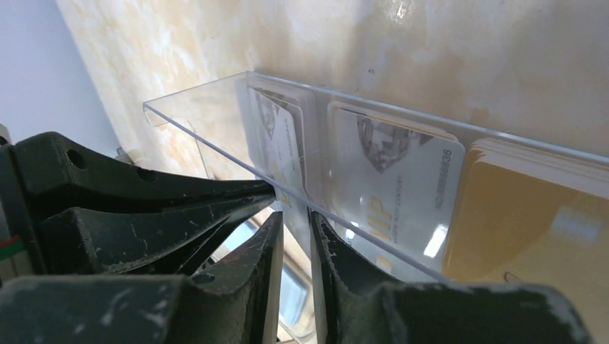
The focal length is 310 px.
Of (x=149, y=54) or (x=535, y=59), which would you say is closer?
(x=535, y=59)

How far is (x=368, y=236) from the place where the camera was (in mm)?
154

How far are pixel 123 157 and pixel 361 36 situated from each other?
710 millimetres

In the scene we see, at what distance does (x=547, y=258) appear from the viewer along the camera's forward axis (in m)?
0.100

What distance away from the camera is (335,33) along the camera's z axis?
12.4cm

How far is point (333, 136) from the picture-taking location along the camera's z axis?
0.149 metres

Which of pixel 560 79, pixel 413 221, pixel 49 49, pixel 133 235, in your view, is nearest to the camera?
pixel 560 79

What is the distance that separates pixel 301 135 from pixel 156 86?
0.763 feet

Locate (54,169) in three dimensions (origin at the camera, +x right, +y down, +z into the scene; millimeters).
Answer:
(-77, -1, 94)

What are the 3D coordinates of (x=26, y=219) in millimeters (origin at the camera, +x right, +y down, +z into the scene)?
(-79, 13, 87)

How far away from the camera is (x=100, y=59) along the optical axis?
17.91 inches

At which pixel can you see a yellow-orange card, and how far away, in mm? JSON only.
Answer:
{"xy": [532, 216], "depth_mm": 98}

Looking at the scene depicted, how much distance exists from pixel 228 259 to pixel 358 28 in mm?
93

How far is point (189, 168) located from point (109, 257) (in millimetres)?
290

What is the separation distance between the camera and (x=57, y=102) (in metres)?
0.626

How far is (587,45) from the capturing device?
7.2 cm

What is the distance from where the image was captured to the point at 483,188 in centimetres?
10.6

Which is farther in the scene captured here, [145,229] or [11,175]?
[145,229]
